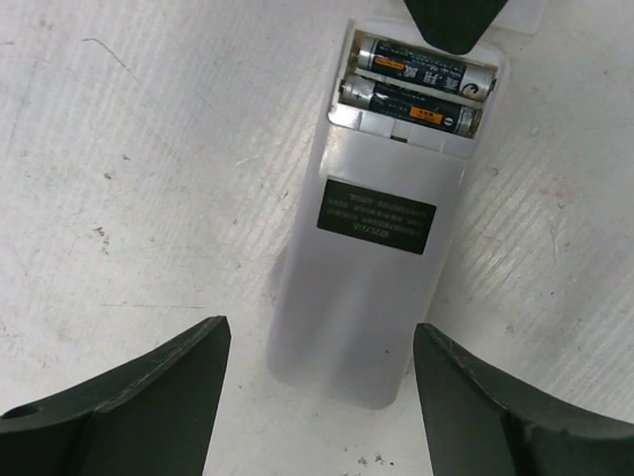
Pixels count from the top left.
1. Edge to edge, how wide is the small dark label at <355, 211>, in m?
roughly 0.016 m
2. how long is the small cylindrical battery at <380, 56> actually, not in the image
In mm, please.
roughly 44 mm
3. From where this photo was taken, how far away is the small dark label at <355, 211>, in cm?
roughly 15.0 cm
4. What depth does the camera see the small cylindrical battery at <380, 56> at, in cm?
roughly 13.8 cm
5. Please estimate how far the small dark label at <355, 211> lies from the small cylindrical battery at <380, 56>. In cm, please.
roughly 4.8 cm
